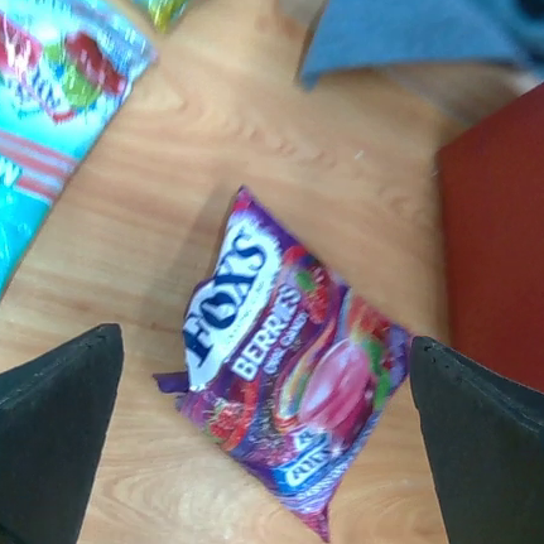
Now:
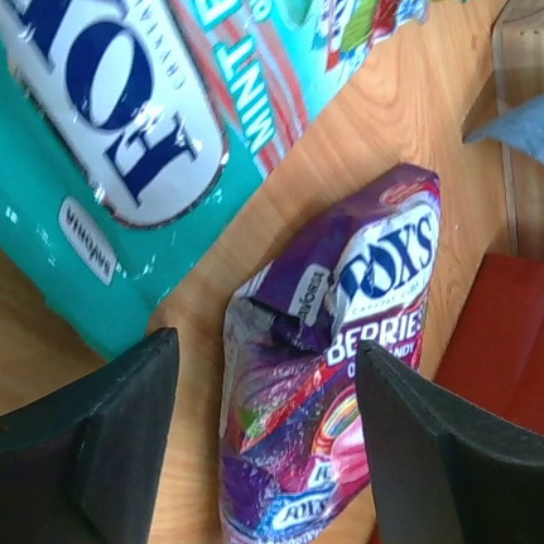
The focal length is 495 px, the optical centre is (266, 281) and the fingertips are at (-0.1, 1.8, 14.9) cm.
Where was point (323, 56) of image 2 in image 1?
[44, 118]
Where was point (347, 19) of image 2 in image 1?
[62, 92]
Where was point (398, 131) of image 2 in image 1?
[206, 121]
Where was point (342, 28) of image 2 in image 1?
[63, 98]
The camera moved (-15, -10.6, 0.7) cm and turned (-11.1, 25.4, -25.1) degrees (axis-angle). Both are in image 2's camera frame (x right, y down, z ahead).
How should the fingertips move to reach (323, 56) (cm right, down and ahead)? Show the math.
Same point in image 1: (44, 118)
Lens distortion: small
Without the rotation = (44, 118) rotated by (11.1, -25.4, 25.1) degrees = (-178, -271)
Disparity in x = -178 - 323 = -501 px
Pixels from centre = -178 - 266 = -444 px
Depth = (focal length * move right - pixels from centre * move ahead) / disparity = (495 * (-15) - (-444) * 0.7) / (-501) = (-7425 - (-310.8)) / (-501) = -7114.2 / (-501) = 14.2 cm
Right of the camera = (x - centre x) * depth / focal length = (323 - 266) * 14.2 / 495 = 1.6 cm
Down from the camera = (y - centre y) * depth / focal length = (56 - 281) * 14.2 / 495 = -6.5 cm
From the fingertips = (right, down, depth) - fingertips = (1.6, -6.5, 14.2) - (-0.1, 1.8, 14.9) = (1.7, -8.3, -0.7) cm
Between the fingers? no
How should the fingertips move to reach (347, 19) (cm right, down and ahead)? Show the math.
Same point in image 1: (62, 92)
Lens distortion: small
Without the rotation = (62, 92) rotated by (11.1, -25.4, 25.1) degrees = (-131, -286)
Disparity in x = -131 - 347 = -478 px
Pixels from centre = -131 - 266 = -397 px
Depth = (focal length * move right - pixels from centre * move ahead) / disparity = (495 * (-15) - (-397) * 0.7) / (-478) = (-7425 - (-277.9)) / (-478) = -7147.1 / (-478) = 15.0 cm
Right of the camera = (x - centre x) * depth / focal length = (347 - 266) * 15.0 / 495 = 2.5 cm
Down from the camera = (y - centre y) * depth / focal length = (19 - 281) * 15.0 / 495 = -7.9 cm
From the fingertips = (right, down, depth) - fingertips = (2.5, -7.9, 15.0) - (-0.1, 1.8, 14.9) = (2.6, -9.7, 0.1) cm
Between the fingers? no
